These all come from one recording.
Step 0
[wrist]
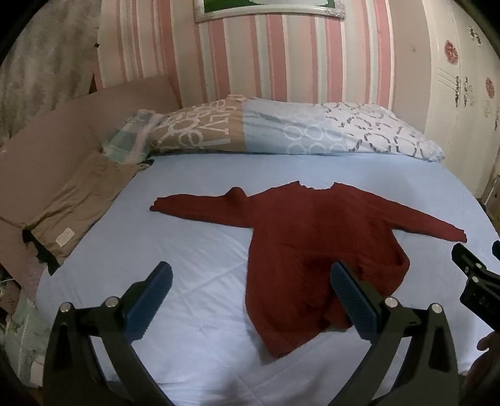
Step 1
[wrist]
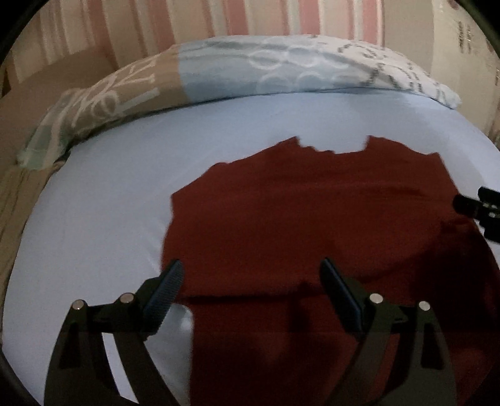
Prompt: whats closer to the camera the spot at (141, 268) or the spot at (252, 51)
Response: Pretty sure it's the spot at (141, 268).

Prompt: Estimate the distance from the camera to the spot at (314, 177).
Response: The depth is 22.3 cm.

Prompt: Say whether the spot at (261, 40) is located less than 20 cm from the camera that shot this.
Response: No.

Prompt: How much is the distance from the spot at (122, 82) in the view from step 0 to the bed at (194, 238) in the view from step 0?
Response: My estimate is 150.0 cm.

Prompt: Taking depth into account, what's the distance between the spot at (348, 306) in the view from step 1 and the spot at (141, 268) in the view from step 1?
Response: Close to 20.0 cm.

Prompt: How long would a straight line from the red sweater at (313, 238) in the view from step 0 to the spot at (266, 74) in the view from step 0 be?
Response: About 161.0 cm, straight-line.

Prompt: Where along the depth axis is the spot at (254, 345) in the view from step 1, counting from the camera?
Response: It's roughly 11.3 cm from the lens.

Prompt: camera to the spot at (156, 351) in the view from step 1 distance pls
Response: 12.2 cm or so.

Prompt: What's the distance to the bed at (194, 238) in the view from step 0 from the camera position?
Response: Roughly 51.1 cm.

